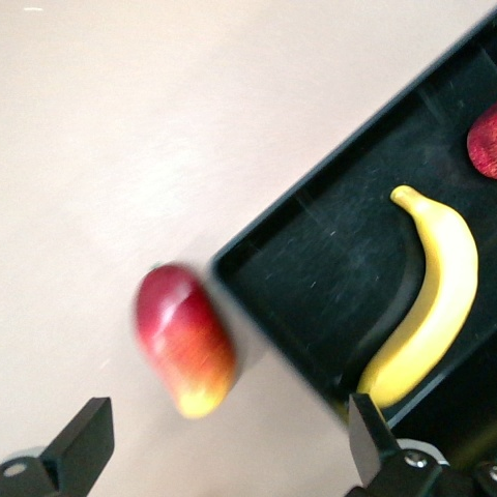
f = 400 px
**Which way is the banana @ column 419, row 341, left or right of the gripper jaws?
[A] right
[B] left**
A

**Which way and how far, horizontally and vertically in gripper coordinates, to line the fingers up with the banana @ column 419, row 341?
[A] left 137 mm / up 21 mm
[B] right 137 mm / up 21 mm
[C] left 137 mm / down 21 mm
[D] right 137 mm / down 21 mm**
D

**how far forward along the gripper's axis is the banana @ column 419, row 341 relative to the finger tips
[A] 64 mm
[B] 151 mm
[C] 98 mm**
B

